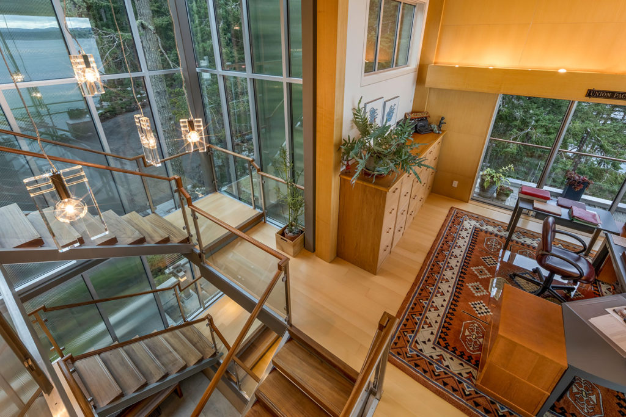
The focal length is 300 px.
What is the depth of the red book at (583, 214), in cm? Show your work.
Edges: (570, 211), (600, 220)
Physical size ≈ 40.7 cm
Size in pixels = √((600 − 570)² + (220 − 211)²) = 31 px
Depth = focal length × physical size / size in pixels = 300 × 40.7 / 31 = 393.9 cm
